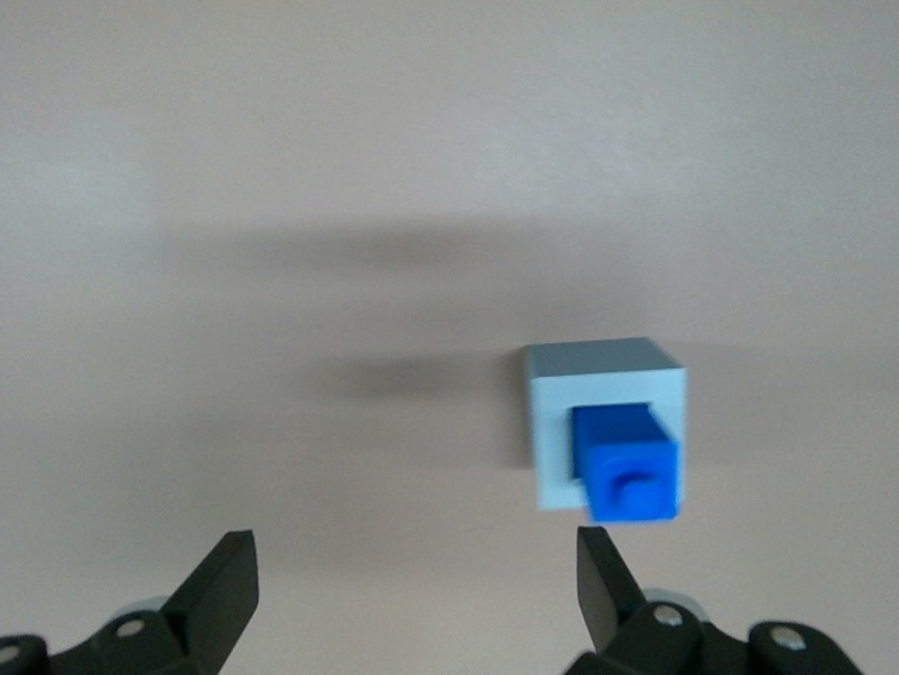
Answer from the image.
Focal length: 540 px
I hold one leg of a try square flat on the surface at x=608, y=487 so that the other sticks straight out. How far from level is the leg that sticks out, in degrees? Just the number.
85
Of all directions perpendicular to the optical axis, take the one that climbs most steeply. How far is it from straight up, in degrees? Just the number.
76
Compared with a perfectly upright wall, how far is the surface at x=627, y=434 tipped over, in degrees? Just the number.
8
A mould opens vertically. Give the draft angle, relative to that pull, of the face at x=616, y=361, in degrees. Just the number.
2
